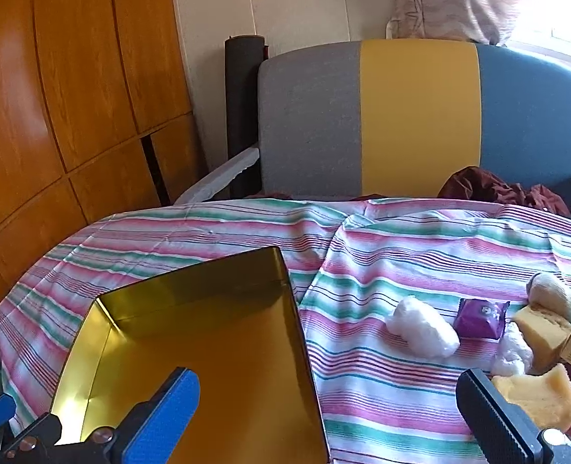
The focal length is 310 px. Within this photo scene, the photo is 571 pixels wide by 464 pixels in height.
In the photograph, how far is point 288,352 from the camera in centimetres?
29.7

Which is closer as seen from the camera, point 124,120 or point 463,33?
point 463,33

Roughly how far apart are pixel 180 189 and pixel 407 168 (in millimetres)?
1018

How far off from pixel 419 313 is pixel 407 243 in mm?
168

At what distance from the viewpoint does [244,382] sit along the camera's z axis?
0.274 m

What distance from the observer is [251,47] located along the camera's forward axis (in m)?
1.102

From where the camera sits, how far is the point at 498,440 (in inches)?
2.25

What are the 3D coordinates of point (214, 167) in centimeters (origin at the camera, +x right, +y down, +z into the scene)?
(-38.4, -34.6, 160.3)

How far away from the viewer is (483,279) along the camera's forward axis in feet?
1.088

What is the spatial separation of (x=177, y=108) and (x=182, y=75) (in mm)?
189

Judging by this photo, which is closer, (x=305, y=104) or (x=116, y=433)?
(x=116, y=433)

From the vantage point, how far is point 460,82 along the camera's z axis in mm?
758

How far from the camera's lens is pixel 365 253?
42.1cm

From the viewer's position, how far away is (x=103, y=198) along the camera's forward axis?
40.88 inches

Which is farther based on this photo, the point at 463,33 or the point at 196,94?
the point at 196,94

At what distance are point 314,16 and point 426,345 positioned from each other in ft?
4.235

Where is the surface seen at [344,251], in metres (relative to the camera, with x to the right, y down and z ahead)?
(0.080, 0.026, 0.417)

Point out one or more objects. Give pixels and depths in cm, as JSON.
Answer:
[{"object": "table", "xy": [410, 249], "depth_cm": 40.0}, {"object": "empty gold tin box", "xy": [98, 359], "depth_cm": 33.1}, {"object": "purple packet", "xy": [482, 319], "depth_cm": 24.5}, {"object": "white cotton wad", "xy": [425, 327], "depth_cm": 25.3}]
